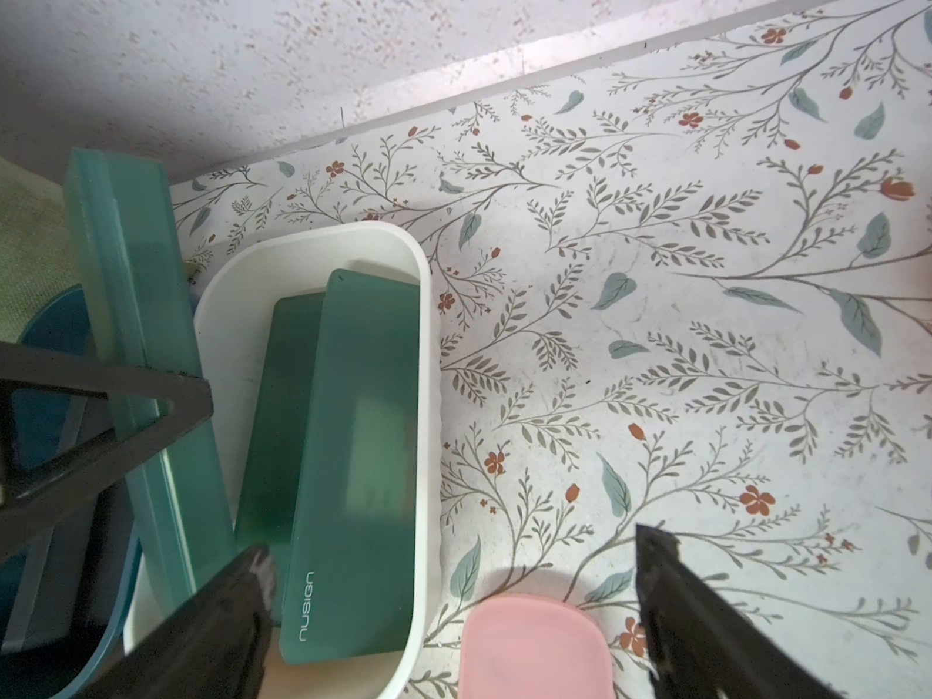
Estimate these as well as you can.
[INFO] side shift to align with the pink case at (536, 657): right by 41 mm
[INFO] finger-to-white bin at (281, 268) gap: 244 mm
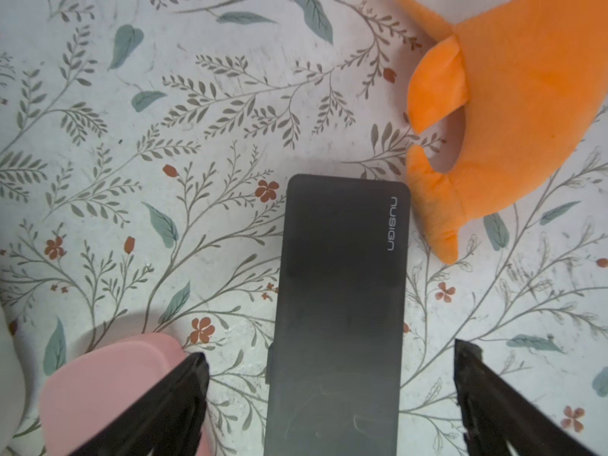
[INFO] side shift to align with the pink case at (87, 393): left by 146 mm
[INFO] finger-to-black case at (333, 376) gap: 49 mm
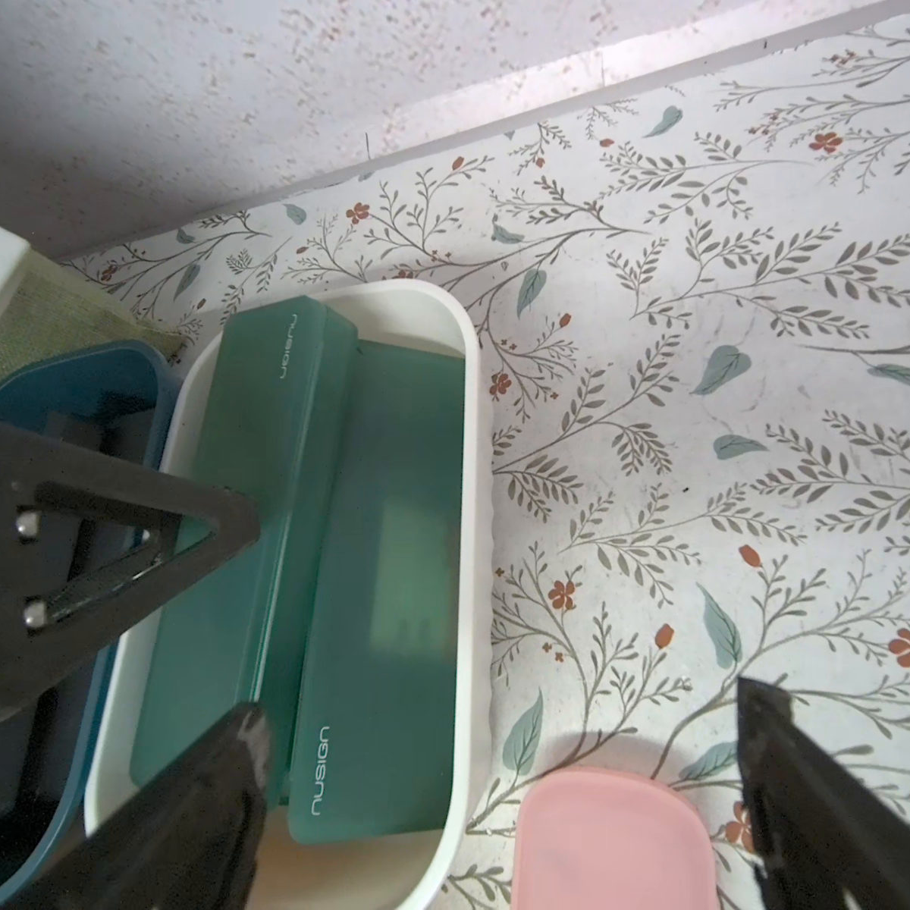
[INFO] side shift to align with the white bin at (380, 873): left by 46 mm
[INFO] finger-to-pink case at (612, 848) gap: 147 mm
